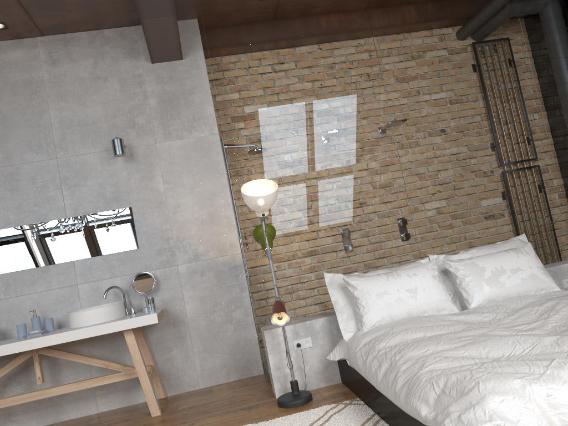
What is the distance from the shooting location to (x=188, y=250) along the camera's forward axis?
14.6 ft

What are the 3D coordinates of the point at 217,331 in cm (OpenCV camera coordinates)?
(-59, 106, 440)

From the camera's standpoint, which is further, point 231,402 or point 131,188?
point 131,188

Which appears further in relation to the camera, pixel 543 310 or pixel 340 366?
pixel 340 366

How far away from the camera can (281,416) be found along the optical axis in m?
3.18

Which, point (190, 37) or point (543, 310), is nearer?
point (543, 310)

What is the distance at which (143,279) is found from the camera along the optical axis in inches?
167

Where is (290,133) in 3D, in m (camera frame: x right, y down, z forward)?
(0.06, -0.65, 4.03)

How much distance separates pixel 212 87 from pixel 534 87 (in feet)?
10.0

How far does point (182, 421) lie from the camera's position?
3493 mm

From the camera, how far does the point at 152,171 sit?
14.6 feet

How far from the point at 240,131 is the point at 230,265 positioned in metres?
1.25

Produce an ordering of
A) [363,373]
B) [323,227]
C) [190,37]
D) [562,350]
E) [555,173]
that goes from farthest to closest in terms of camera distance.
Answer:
[190,37] > [555,173] > [323,227] > [363,373] > [562,350]

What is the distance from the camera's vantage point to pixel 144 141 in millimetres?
4477

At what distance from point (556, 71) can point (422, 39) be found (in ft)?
5.53

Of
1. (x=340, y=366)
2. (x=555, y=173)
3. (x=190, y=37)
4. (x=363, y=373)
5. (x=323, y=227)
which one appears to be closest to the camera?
(x=363, y=373)

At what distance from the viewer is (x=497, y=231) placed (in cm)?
421

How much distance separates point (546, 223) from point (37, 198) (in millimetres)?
4439

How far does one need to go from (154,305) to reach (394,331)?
2018 mm

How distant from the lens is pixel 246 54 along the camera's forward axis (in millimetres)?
4046

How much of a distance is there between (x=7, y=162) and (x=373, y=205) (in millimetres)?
3177

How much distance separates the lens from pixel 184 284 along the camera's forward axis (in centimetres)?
440

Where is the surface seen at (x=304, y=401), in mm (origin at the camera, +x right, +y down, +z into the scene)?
(141, 1274, 3328)
